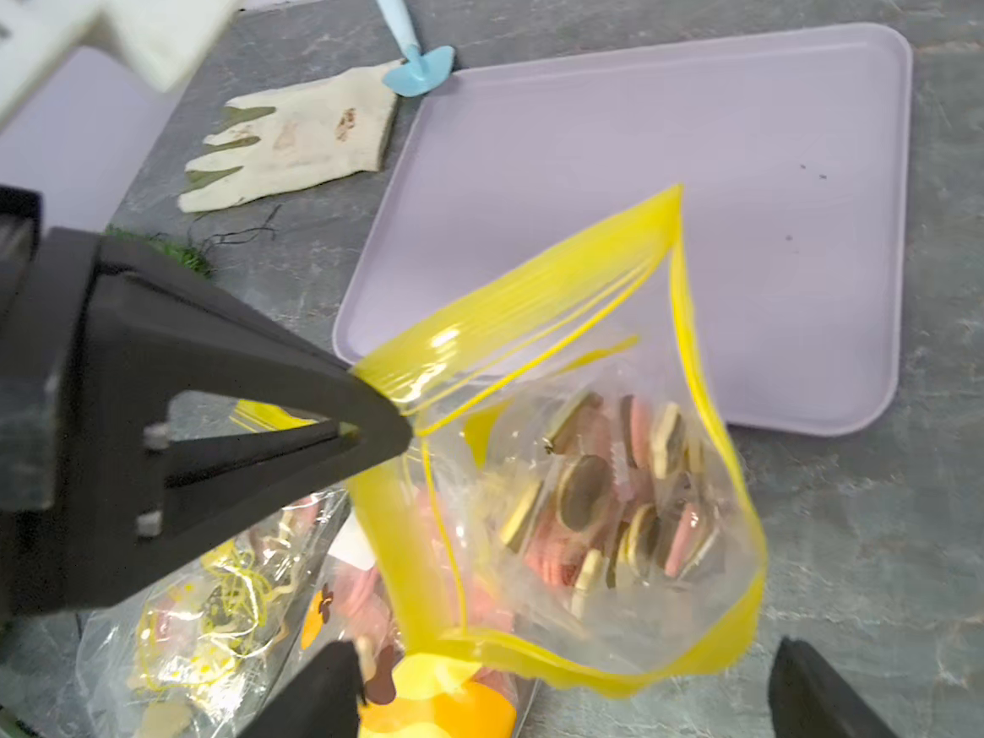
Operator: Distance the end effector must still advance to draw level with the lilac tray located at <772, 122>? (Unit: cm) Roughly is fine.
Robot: 35
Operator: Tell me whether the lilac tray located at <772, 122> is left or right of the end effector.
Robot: right
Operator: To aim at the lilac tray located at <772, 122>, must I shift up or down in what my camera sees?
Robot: up
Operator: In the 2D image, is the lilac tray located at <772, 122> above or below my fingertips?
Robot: above
